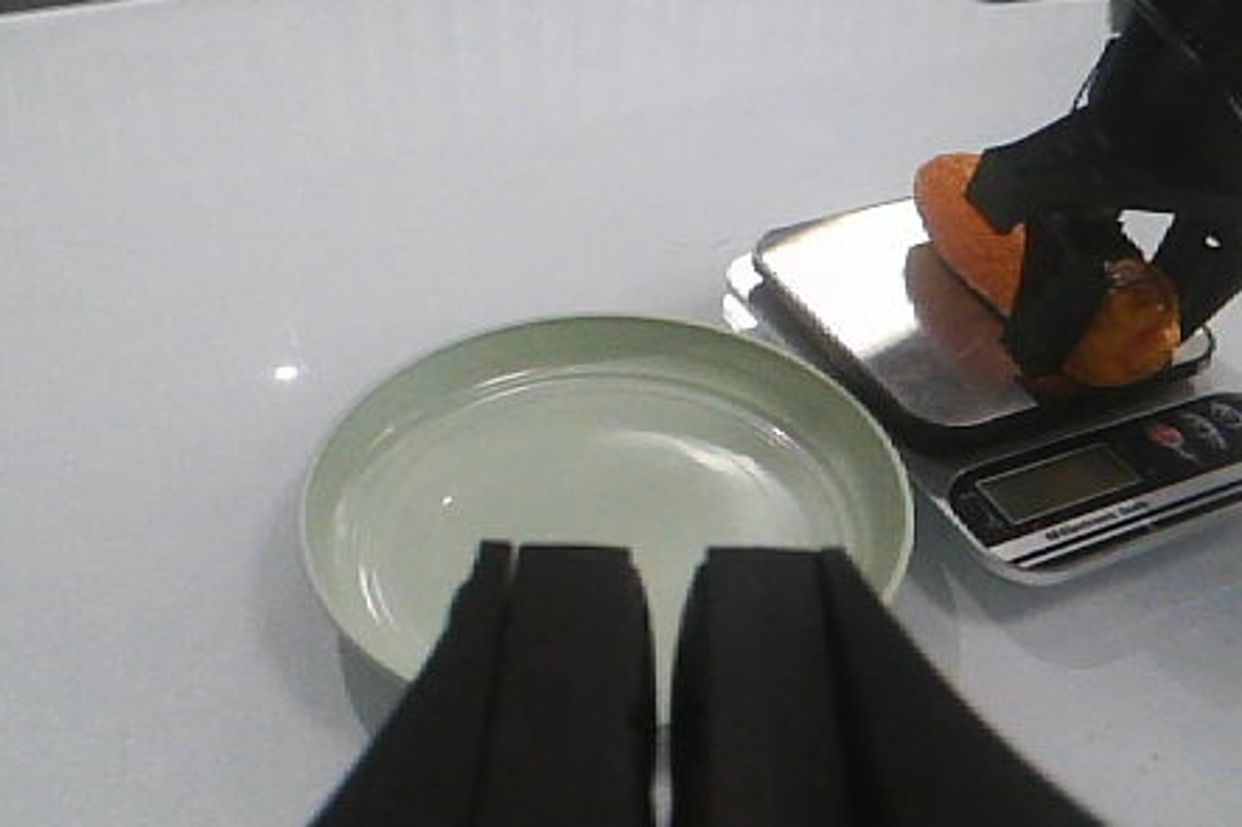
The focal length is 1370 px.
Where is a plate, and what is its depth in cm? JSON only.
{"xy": [660, 438], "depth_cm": 50.3}
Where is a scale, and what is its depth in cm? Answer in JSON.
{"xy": [1052, 489], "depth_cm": 46.1}
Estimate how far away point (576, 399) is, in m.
0.515
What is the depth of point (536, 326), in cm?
52.2
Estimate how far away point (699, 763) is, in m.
0.088
